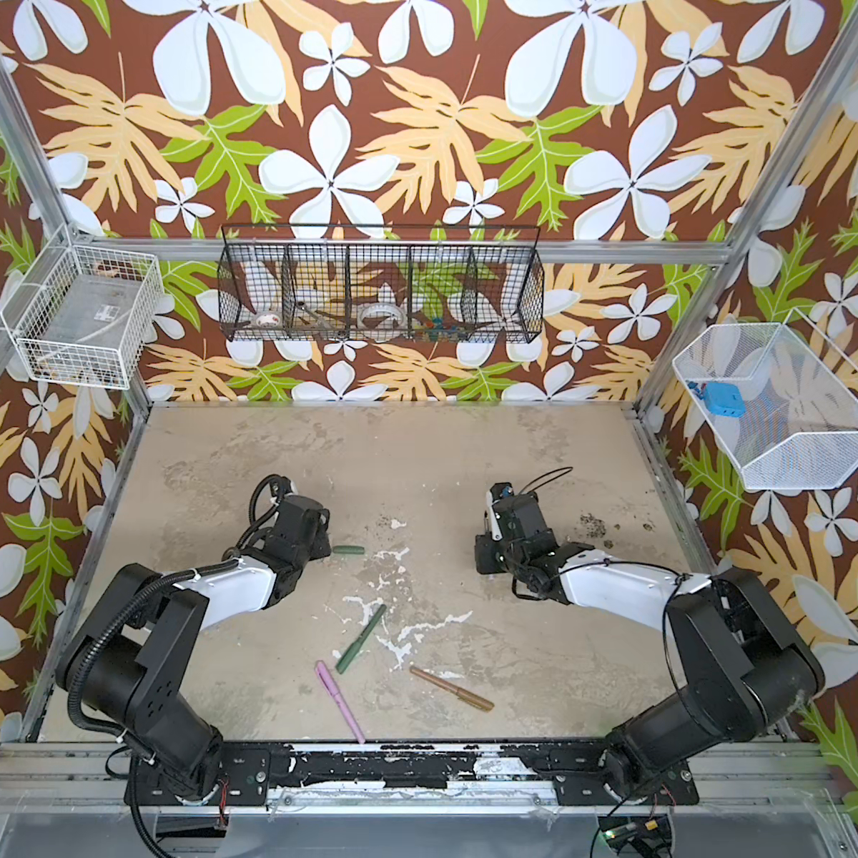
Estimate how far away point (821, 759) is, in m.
0.779
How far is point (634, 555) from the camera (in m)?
0.989
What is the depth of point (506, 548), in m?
0.812
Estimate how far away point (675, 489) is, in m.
1.134
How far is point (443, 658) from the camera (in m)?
0.866
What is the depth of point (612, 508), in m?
1.048
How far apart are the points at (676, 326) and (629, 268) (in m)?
0.198
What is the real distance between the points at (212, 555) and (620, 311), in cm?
94.8
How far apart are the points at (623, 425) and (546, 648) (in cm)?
58.8
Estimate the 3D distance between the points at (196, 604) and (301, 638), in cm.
44.5
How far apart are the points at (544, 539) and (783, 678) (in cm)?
31.6
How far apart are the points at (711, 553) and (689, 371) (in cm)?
37.0
